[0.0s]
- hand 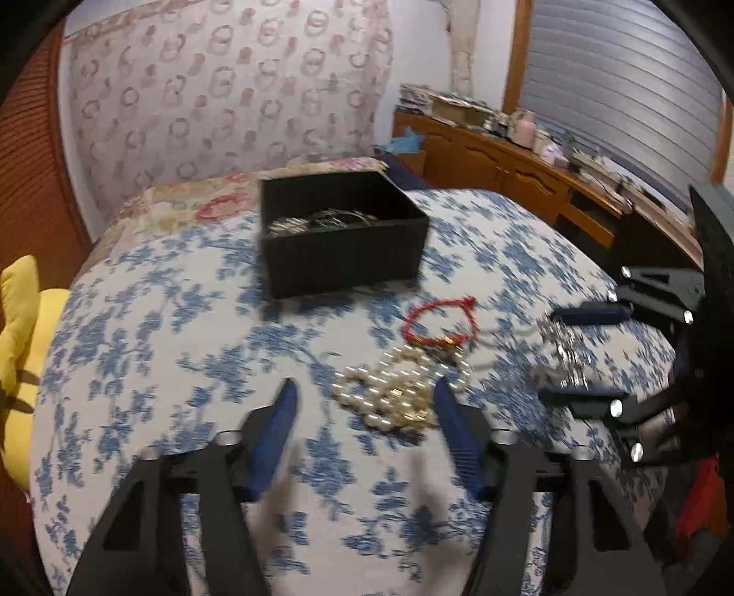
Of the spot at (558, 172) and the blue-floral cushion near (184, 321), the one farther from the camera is the spot at (558, 172).
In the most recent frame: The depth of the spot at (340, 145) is 188.6 cm.
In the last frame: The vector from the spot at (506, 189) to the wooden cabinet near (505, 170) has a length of 10.7 cm.
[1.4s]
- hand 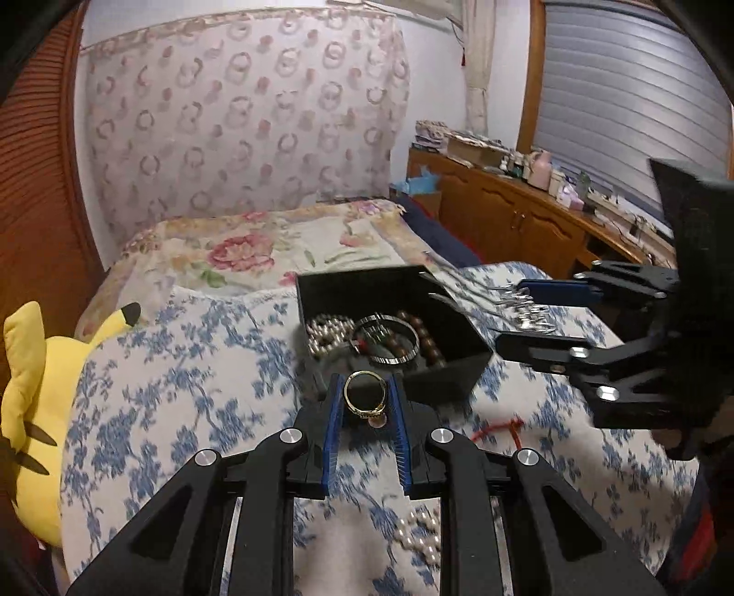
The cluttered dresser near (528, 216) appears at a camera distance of 125.0 cm.
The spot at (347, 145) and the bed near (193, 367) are 200.1 cm apart.
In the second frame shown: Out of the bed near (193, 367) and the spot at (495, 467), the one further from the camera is the bed near (193, 367).
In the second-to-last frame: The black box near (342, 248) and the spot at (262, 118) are 195.0 cm apart.
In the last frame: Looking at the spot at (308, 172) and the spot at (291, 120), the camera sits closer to the spot at (291, 120).
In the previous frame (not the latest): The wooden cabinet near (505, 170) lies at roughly 124.8 cm from the camera.
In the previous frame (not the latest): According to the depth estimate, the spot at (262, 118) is 150.0 cm from the camera.
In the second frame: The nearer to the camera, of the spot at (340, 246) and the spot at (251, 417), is the spot at (251, 417).
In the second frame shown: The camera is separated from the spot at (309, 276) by 25.0 cm.
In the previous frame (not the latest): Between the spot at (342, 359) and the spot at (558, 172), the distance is 140.7 cm.
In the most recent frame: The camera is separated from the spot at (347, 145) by 178.2 cm.
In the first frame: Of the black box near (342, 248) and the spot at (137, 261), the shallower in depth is the black box near (342, 248).
